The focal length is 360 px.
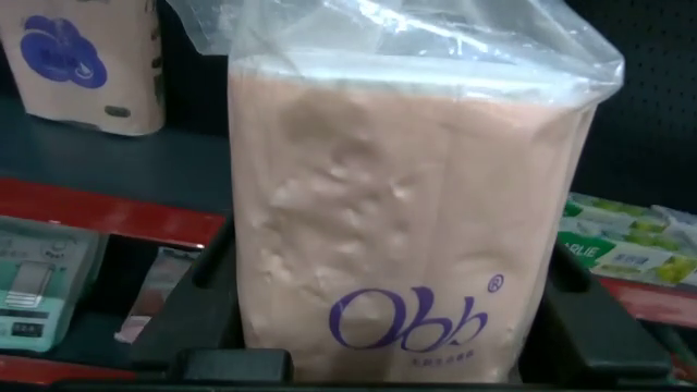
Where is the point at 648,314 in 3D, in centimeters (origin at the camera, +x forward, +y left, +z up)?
(45.1, -38.6, -14.9)

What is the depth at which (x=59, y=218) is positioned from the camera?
36.6 cm

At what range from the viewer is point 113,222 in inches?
14.65

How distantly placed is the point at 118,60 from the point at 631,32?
0.702 m

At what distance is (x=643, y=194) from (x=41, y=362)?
3.583ft

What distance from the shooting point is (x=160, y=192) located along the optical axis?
38.5cm

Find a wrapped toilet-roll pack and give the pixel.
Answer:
(403,196)

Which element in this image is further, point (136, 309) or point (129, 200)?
point (136, 309)

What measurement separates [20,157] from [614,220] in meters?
0.688

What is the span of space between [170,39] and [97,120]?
0.436ft

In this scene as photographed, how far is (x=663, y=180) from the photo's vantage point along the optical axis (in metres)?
0.639

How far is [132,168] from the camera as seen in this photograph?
1.326 ft

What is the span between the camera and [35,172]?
1.211 feet

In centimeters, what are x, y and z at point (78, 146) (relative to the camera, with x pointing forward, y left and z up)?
(41.2, 30.8, 5.8)

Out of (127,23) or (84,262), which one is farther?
(84,262)

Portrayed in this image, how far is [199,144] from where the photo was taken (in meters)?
0.464

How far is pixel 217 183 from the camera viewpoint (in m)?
0.414
